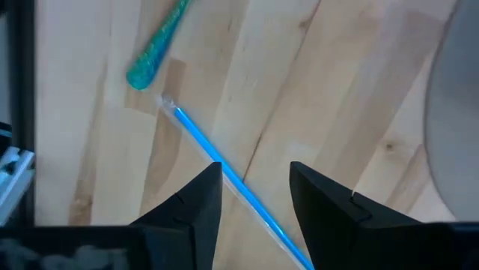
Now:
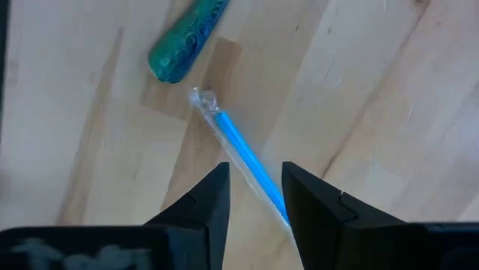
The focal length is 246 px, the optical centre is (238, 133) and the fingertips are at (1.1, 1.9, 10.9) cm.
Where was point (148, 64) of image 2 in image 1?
[126, 79]
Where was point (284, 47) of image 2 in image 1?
[214, 62]
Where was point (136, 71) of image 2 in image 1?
[119, 83]
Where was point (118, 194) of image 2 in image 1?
[115, 171]
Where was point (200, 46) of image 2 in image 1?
[159, 64]
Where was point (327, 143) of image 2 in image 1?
[254, 126]
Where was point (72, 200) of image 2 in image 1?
[85, 176]
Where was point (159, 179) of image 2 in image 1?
[141, 159]
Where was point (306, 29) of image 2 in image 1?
[227, 50]
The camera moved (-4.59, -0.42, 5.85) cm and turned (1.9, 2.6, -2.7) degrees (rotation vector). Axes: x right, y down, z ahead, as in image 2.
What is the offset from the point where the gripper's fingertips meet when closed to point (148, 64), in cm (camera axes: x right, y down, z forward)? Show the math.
Same point in image 1: (126, 79)
Lens distortion: small
Corrected for the turn = (126, 79) rotated by (-1.9, -2.6, 2.7) degrees = (116, 81)
Shift in x = 116 - 148 = -32 px
Pixels from centre = 116 - 238 = -122 px
Depth = (focal length × move right - pixels from centre × move ahead) / shift = (246 × (-4.59) - (-122) × 5.85) / (-32) = (-1129.14 - (-713.7)) / (-32) = -415.44 / (-32) = 13.0 cm
Right of the camera = (x - centre x) × depth / focal length = (148 - 238) × 13.0 / 246 = -4.8 cm
Down from the camera = (y - centre y) × depth / focal length = (64 - 133) × 13.0 / 246 = -3.6 cm
Offset = (right, down, depth) - fingertips = (-4.8, -3.6, 13.0) - (1.1, 1.9, 10.9) = (-5.9, -5.5, 2.1) cm
Would the fingertips close on that exact spot? no
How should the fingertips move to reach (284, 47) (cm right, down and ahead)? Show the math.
Same point in image 1: (214, 62)
Lens distortion: small
Corrected for the turn = (214, 62) rotated by (-1.9, -2.6, 2.7) degrees = (206, 69)
Shift in x = 206 - 284 = -78 px
Pixels from centre = 206 - 238 = -32 px
Depth = (focal length × move right - pixels from centre × move ahead) / shift = (246 × (-4.59) - (-32) × 5.85) / (-78) = (-1129.14 - (-187.2)) / (-78) = -941.94 / (-78) = 12.1 cm
Right of the camera = (x - centre x) × depth / focal length = (284 - 238) × 12.1 / 246 = 2.3 cm
Down from the camera = (y - centre y) × depth / focal length = (47 - 133) × 12.1 / 246 = -4.2 cm
Offset = (right, down, depth) - fingertips = (2.3, -4.2, 12.1) - (1.1, 1.9, 10.9) = (1.2, -6.1, 1.2) cm
Would the fingertips close on that exact spot? no
